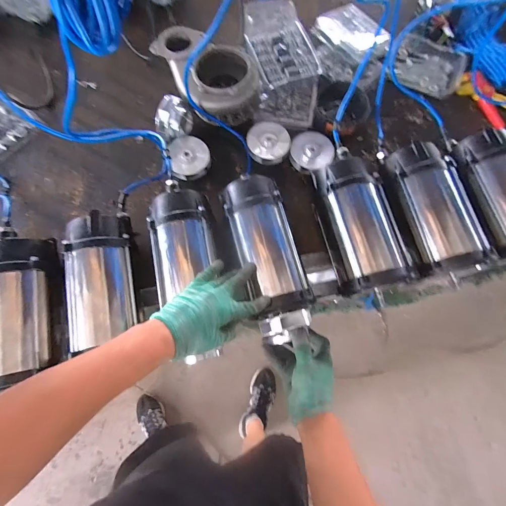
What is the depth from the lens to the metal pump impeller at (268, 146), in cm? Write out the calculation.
Edges: (246, 143), (291, 143)
Real size parallel to the image plane ≈ 10.1 cm
Size in pixels = 291 - 246 = 45 px
Focal length ≈ 290 px
Depth = focal length × real size / size in pixels = 290 × 10.1 / 45 = 65.1 cm
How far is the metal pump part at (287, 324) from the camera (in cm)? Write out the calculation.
Edges: (260, 332), (311, 317)
Real size parallel to the image plane ≈ 8.9 cm
Size in pixels = √((311 - 260)² + (332 - 317)²) = 53 px
Depth = focal length × real size / size in pixels = 290 × 8.9 / 53 = 48.7 cm
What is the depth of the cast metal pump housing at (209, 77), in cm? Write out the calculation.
Edges: (151, 43), (254, 110)
Real size parallel to the image plane ≈ 29.3 cm
Size in pixels = √((254 - 151)² + (110 - 43)²) = 123 px
Depth = focal length × real size / size in pixels = 290 × 29.3 / 123 = 69.1 cm
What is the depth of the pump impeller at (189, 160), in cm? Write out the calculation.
Edges: (189, 135), (189, 180)
Real size parallel to the image plane ≈ 10.0 cm
Size in pixels = 180 - 135 = 45 px
Depth = focal length × real size / size in pixels = 290 × 10.0 / 45 = 64.4 cm
